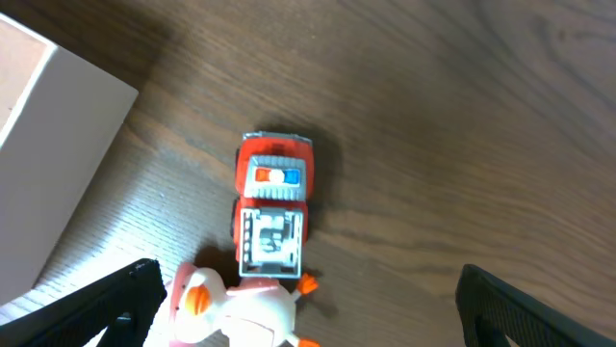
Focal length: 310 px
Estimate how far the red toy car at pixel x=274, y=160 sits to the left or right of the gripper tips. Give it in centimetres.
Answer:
Left 2.1 cm.
